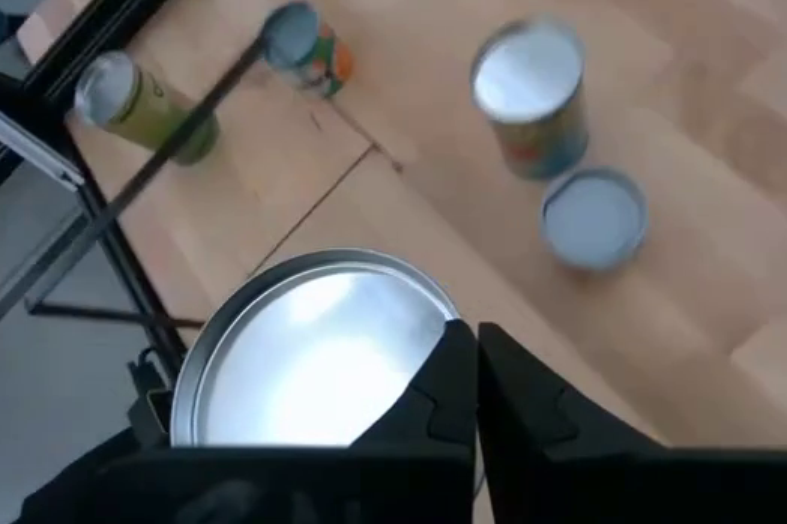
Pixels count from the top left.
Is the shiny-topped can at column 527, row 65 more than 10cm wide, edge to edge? No.
